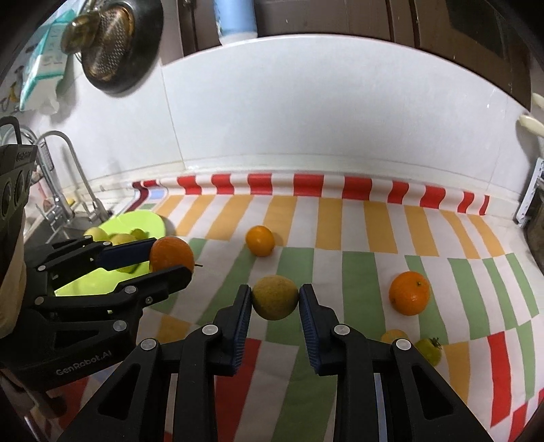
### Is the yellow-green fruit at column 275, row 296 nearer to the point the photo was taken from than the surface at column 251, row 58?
Yes

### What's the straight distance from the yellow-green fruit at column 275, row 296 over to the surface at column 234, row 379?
About 0.091 m

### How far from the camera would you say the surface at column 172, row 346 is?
About 0.069 m

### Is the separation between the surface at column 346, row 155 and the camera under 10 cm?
No

